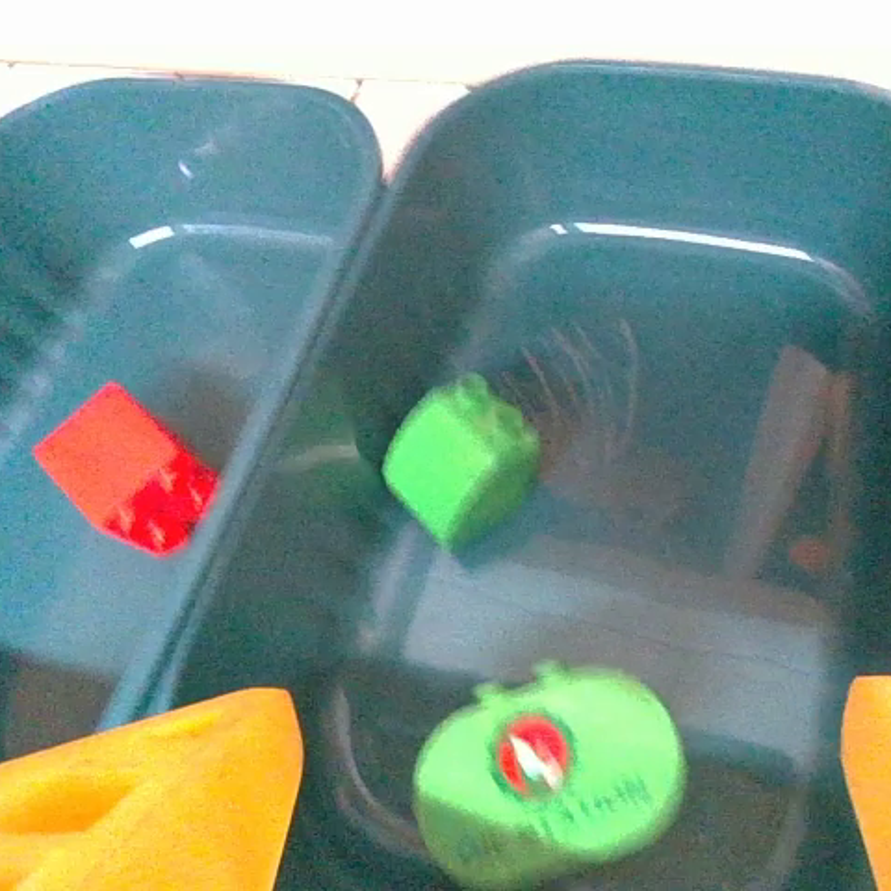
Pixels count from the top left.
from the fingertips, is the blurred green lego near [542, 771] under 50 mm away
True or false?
False
